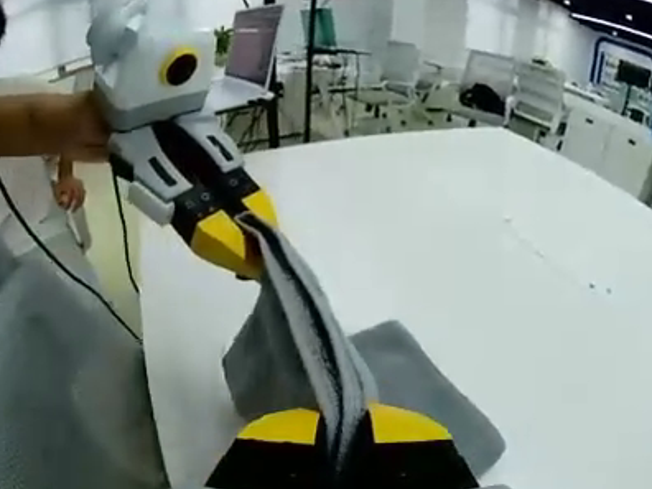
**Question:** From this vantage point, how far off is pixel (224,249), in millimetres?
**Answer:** 198 mm.

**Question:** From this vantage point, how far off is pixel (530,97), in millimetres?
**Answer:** 2382 mm.

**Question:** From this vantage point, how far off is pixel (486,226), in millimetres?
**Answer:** 558 mm.

